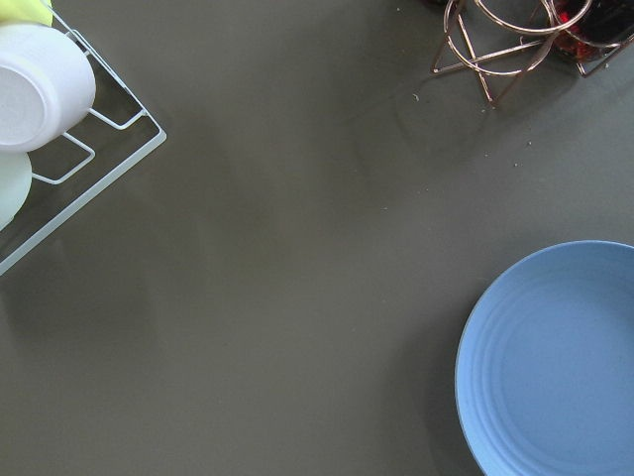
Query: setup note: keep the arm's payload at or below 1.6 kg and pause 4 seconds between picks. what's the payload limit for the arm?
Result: 1.6 kg
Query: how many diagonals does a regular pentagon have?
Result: a regular pentagon has five diagonals.
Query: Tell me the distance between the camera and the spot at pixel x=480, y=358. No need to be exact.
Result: about 38 centimeters
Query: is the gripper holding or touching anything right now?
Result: no gripper in view, nothing visibly held
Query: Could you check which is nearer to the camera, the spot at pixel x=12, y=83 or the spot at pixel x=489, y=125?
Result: the spot at pixel x=12, y=83
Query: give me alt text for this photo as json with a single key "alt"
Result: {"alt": "grey surface with a dish rack, a coppery wire stand and a blue plate around the edges"}
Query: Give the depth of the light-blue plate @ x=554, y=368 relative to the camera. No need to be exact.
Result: about 38 centimeters
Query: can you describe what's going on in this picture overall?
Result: it's a view of a mostly empty dark grey surface with things around the edges. there's a white wire rack with pale dishes at the top left, a coppery wire stand with something dark and red in it at the top right, and a round blue dish at the lower right. a few small crumbs are scattered near the wire stand.
